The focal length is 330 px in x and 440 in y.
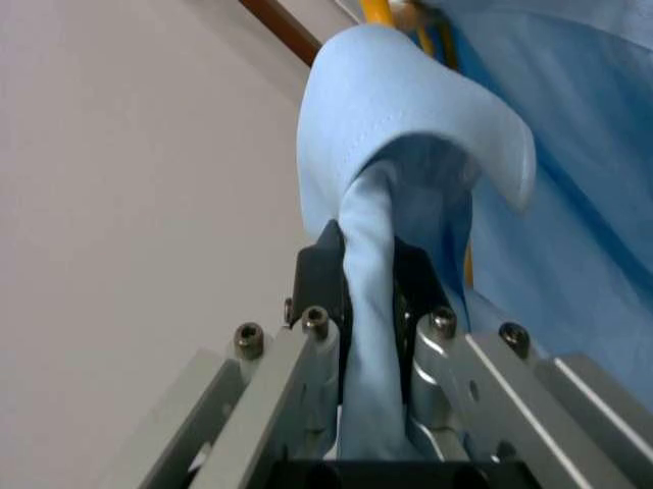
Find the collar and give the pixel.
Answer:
[408, 111]

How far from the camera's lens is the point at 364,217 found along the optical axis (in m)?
0.12
